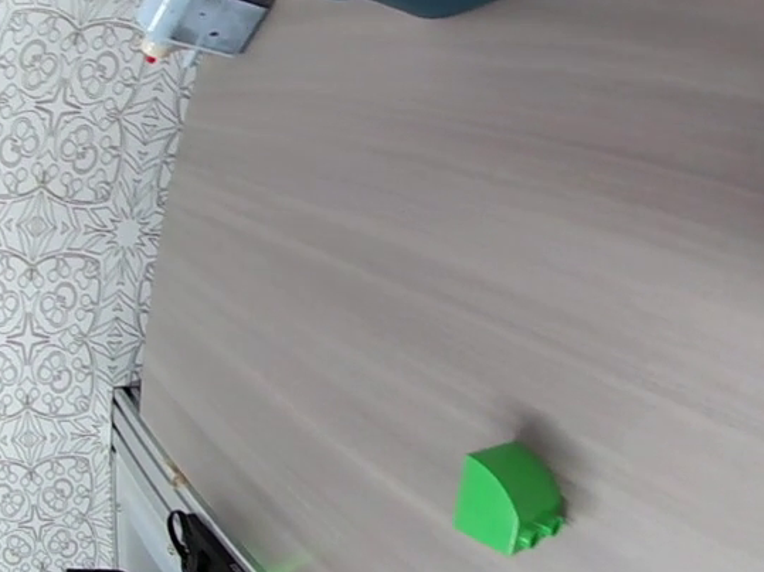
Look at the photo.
What's the grasp width for the green sloped plastic brick at (508,506) in cm? Leave out the unit.
=> 4.1
what is distance of the green sloped plastic brick at (508,506) to the camera
In cm, please. Leave out the unit.
=> 20.8
